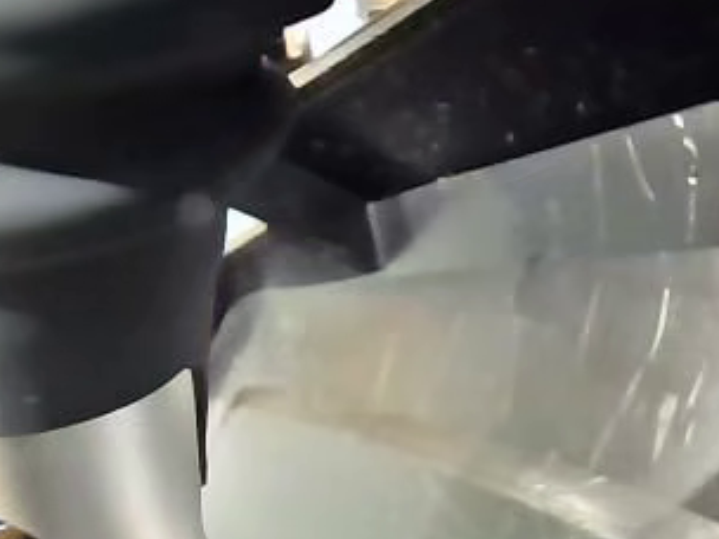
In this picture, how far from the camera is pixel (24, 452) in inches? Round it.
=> 3 inches.
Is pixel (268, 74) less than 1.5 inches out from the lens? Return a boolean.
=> False
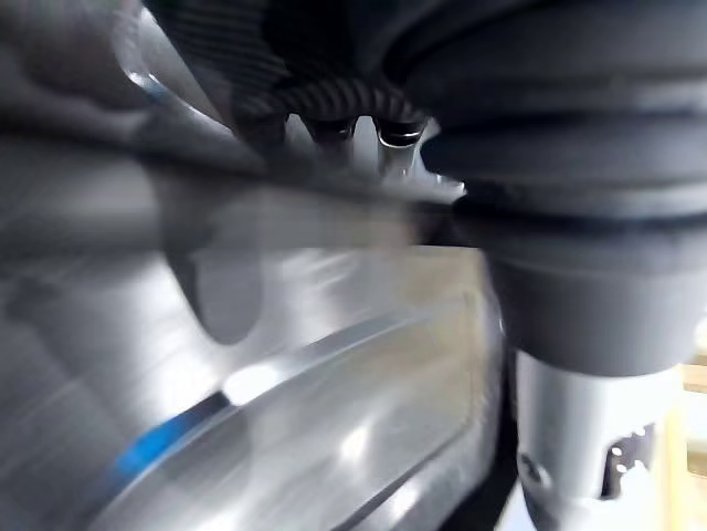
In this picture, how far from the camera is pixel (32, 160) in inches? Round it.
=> 3 inches.
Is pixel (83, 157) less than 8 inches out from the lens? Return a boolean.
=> True
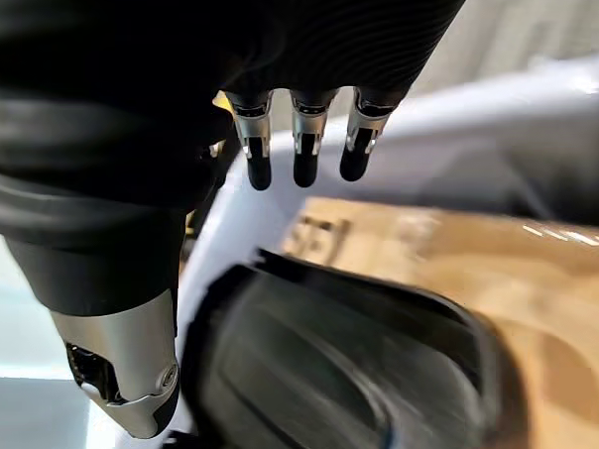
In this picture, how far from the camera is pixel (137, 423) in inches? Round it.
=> 3 inches.
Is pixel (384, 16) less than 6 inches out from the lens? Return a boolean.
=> True
